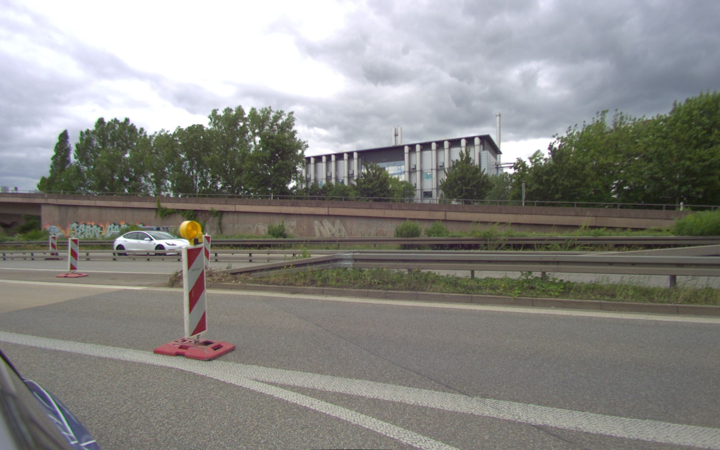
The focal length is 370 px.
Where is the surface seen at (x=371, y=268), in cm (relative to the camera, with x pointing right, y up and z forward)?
(37, -95, 810)

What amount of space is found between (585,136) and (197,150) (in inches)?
2257

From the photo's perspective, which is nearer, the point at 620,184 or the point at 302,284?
the point at 302,284

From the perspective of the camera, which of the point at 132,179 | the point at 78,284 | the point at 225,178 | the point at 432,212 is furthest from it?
the point at 132,179

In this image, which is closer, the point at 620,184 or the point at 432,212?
the point at 432,212

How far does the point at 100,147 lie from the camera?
66.5 meters

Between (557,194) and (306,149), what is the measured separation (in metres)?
35.9

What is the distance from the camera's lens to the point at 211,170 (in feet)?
176

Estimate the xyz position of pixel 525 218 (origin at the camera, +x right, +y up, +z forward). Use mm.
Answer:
(12259, 342, 26856)

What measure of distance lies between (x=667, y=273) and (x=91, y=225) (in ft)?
173

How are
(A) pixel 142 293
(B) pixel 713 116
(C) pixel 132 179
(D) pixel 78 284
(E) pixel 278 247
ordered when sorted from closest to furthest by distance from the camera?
(A) pixel 142 293 < (D) pixel 78 284 < (E) pixel 278 247 < (B) pixel 713 116 < (C) pixel 132 179

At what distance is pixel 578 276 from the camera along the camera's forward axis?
259 inches

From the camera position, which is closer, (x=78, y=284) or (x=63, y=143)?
(x=78, y=284)

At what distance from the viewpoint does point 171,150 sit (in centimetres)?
5724

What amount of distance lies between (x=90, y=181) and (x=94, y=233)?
3594cm

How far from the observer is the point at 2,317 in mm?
7442

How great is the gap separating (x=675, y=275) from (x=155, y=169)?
63.3m

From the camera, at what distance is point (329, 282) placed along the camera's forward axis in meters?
8.19

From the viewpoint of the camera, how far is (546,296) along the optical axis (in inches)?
266

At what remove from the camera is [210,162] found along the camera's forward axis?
6054 cm

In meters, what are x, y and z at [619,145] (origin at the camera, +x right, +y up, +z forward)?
(26.88, 7.72, 37.90)

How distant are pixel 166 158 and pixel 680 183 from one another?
64166mm

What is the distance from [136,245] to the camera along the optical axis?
20.0 meters
